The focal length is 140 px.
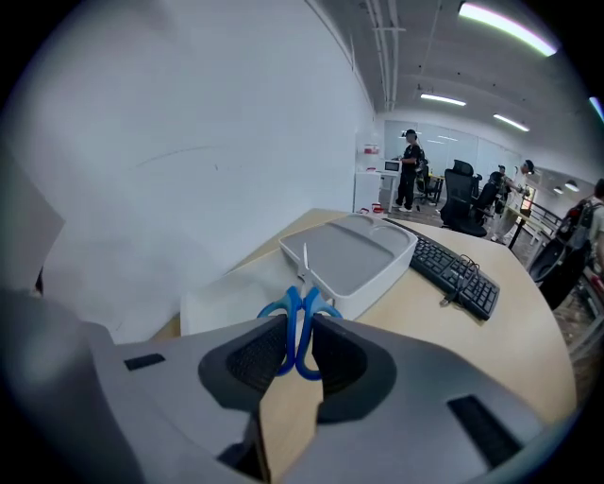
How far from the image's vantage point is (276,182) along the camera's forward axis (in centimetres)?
46.3

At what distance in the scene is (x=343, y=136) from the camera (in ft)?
3.228

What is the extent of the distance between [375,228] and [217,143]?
0.414 meters

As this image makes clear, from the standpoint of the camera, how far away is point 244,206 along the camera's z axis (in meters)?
0.370

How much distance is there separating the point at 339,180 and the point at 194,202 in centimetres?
103.1

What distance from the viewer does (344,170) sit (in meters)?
1.131

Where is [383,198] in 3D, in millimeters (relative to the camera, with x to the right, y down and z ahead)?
(2132, -1188, 3350)

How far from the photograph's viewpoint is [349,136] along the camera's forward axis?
1.119 m

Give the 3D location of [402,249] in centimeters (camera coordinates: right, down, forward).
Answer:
(18.9, 1.1, 23.7)

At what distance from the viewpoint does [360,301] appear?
0.193 metres

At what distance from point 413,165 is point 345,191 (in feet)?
7.238

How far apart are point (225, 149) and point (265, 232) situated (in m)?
0.268

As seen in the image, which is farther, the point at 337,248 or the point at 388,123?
the point at 388,123

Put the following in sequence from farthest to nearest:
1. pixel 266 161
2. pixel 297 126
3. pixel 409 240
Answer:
pixel 297 126, pixel 266 161, pixel 409 240

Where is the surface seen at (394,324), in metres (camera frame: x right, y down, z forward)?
(0.154, 0.137, 0.196)

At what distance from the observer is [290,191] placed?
539mm

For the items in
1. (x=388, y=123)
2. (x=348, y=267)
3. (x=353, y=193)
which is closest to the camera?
(x=348, y=267)

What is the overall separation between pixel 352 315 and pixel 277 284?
15.7 cm

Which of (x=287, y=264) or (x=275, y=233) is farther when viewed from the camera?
(x=275, y=233)

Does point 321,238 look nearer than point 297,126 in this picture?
Yes

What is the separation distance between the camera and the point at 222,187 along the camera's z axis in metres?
0.301

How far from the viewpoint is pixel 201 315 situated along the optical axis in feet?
0.660

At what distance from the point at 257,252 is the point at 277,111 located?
1.582 feet
